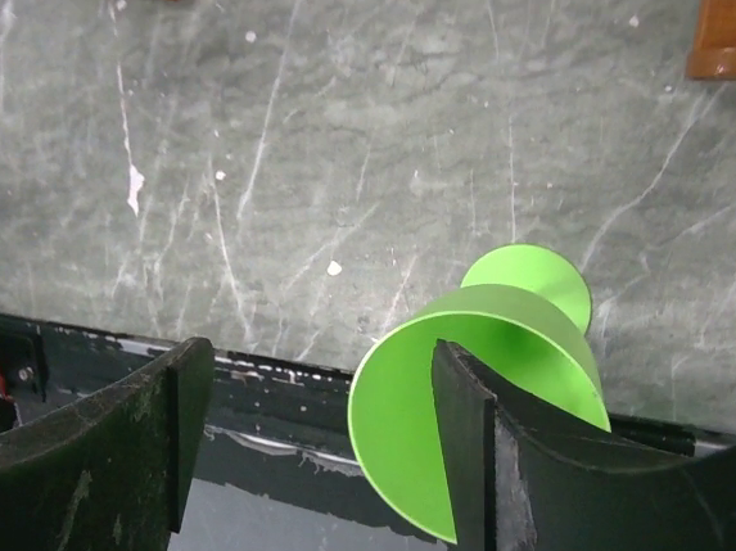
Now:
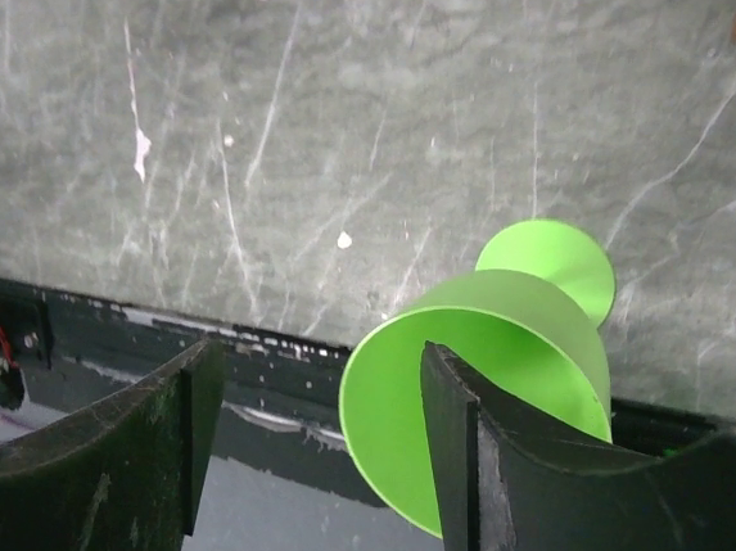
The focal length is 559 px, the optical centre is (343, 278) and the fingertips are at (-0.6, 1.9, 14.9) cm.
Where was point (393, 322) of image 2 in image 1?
[396, 332]
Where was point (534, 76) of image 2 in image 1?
[508, 111]
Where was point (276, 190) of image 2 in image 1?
[267, 222]
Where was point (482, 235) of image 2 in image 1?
[465, 260]
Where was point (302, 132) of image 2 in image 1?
[291, 167]
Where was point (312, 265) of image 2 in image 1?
[304, 292]
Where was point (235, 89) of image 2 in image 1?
[226, 126]
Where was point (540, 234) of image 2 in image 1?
[520, 256]
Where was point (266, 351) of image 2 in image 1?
[261, 376]
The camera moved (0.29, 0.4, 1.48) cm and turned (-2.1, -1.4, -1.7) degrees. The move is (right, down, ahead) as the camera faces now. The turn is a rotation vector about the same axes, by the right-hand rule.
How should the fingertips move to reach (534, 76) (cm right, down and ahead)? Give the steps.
Same point in image 1: (508, 111)
Lens distortion: small, but there's too little parallax to triangulate reliably
Depth by eye ≈ 28.4 cm
Right of the camera ≈ 9.8 cm
Down from the camera ≈ -10.4 cm
From the fingertips = (right, down, depth) - fingertips = (9.8, -10.4, 28.4) - (-0.6, 1.9, 14.9) = (10.4, -12.3, 13.5) cm
Between the fingers? no
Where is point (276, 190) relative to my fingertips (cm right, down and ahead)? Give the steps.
Same point in image 1: (267, 222)
Lens distortion: small
Without the rotation = (267, 222) rotated by (2.1, 1.4, 1.7) degrees = (283, 199)
Disparity in y = 199 - 190 = 9 px, too small to triangulate
Depth by eye ≈ 37.2 cm
Right of the camera = (x - centre x) * depth / focal length = (276 - 343) * 37.2 / 559 = -4.5 cm
Down from the camera = (y - centre y) * depth / focal length = (190 - 278) * 37.2 / 559 = -5.9 cm
From the fingertips = (right, down, depth) - fingertips = (-4.5, -5.9, 37.2) - (-0.6, 1.9, 14.9) = (-3.9, -7.8, 22.3) cm
Between the fingers? no
